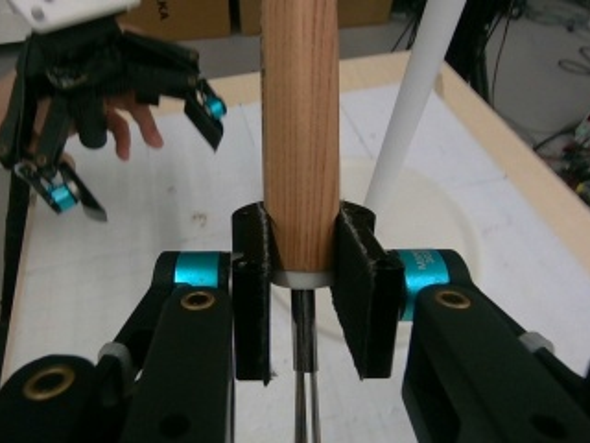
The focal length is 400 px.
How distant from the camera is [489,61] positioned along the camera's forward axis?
1.948 m

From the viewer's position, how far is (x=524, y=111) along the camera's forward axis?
1710 mm

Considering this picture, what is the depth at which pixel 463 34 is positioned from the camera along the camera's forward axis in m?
1.362

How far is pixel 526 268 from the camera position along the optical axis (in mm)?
380

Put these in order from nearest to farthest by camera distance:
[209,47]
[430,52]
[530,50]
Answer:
[430,52] < [209,47] < [530,50]

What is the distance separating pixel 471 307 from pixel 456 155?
0.444 metres

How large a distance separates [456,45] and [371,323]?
154.5cm

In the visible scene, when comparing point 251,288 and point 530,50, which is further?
point 530,50

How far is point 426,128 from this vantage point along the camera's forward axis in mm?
503

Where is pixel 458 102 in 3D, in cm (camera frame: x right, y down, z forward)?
(22.4, -16.5, 57.7)

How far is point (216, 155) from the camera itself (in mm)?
455

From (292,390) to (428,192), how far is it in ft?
0.786

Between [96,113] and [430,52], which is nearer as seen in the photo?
[430,52]

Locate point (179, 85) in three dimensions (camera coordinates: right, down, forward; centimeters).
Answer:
(-8.2, -9.6, 27.6)

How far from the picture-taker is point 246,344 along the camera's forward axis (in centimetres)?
7.5

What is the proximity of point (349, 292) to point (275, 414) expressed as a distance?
9.34 inches

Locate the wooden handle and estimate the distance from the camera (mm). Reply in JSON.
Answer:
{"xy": [301, 139], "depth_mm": 85}

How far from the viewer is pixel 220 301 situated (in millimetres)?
65
